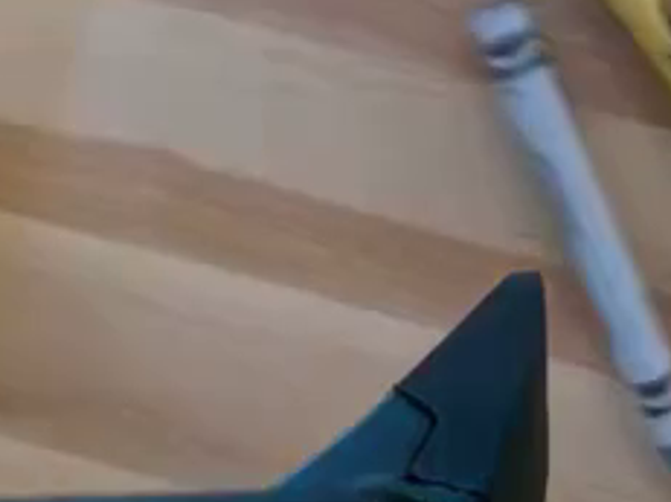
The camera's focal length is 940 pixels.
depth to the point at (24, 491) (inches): 8.0
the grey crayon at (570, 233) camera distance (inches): 6.2
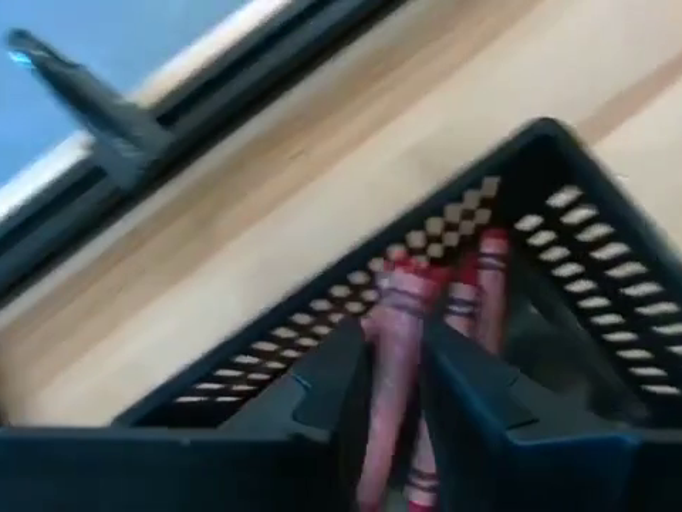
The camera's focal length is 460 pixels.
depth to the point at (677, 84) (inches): 6.9
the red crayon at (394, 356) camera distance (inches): 5.9
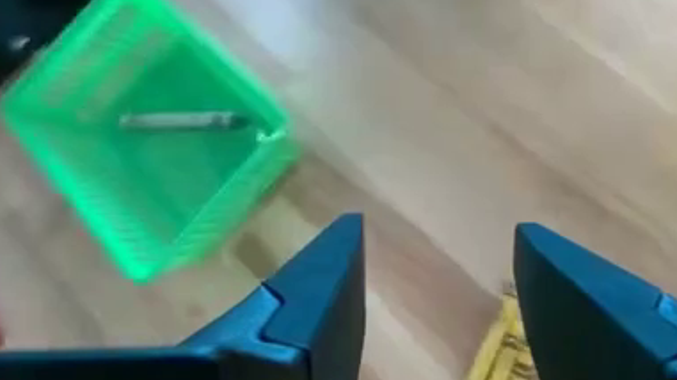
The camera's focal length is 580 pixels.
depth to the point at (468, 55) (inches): 12.7
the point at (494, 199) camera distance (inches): 12.0
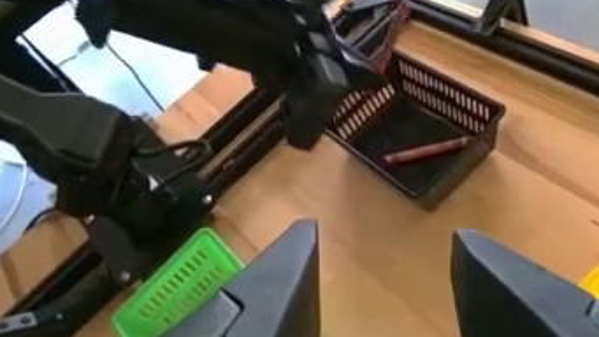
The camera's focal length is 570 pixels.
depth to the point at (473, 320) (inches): 3.6
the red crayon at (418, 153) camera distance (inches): 20.7
